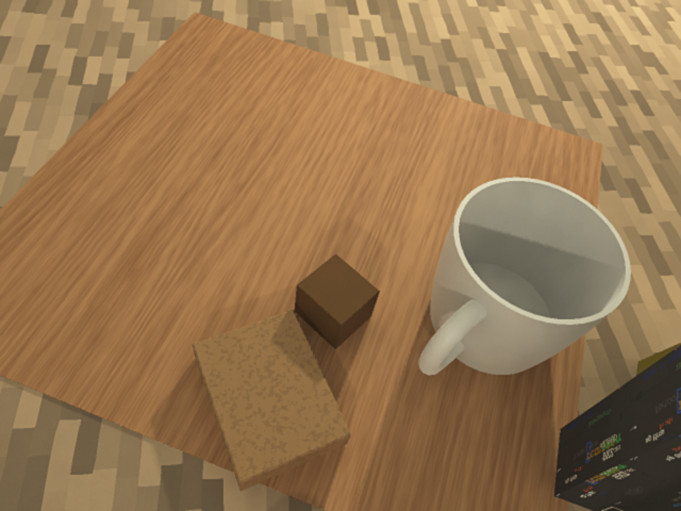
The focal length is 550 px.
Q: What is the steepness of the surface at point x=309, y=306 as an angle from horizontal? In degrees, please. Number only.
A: 90
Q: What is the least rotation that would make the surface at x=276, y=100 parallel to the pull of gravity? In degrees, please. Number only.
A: 90
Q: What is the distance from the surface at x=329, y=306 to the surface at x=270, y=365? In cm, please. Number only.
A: 4
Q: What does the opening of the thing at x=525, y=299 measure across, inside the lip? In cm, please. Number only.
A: 8
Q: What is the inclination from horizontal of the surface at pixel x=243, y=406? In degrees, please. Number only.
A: 0
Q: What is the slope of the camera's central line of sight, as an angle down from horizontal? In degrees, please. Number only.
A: 55
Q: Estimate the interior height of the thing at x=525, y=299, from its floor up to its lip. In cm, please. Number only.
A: 7
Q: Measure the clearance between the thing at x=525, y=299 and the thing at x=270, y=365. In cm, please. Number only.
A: 4
